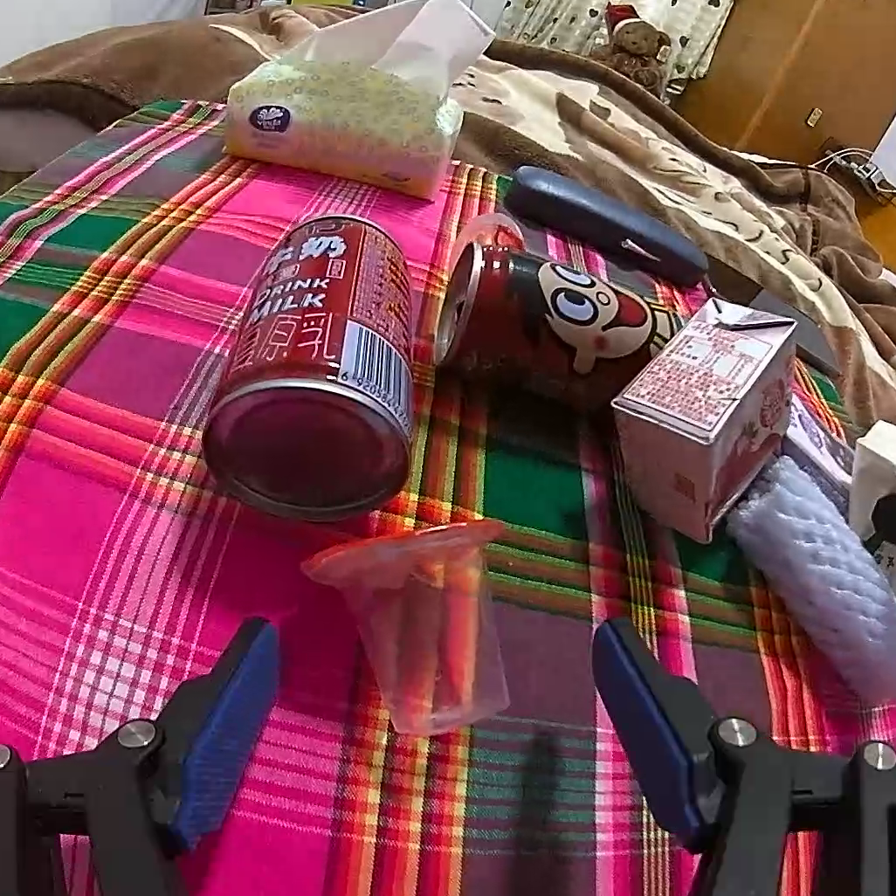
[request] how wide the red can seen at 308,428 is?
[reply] That'd be about 1.7 inches.
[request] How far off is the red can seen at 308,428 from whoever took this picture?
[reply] 4.6 inches or so.
